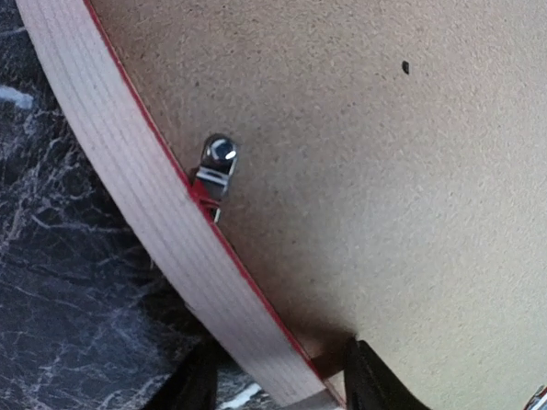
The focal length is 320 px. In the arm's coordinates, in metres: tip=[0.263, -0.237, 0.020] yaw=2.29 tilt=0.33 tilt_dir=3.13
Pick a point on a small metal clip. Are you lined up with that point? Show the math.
Small metal clip: at (210, 179)
Where the gripper would land: (280, 357)
Offset right in the image ≈ -0.017 m
Offset up in the image ≈ 0.058 m
Image right, in the arm's axes = (cos(yaw), sin(yaw)) = (cos(2.29), sin(2.29)) = (-0.659, 0.752)
Image up, in the arm's axes = (-sin(yaw), cos(yaw)) = (-0.752, -0.659)
Move = offset right × image right + offset up × image up = -0.017 × (-0.659, 0.752) + 0.058 × (-0.752, -0.659) = (-0.032, -0.051) m
New position = tip + move = (0.263, -0.237) + (-0.032, -0.051) = (0.231, -0.288) m
Length of the move = √((-0.032)² + (-0.051)²) = 0.060 m
Lined up (within 0.02 m)? 0.060 ≥ 0.02, so no
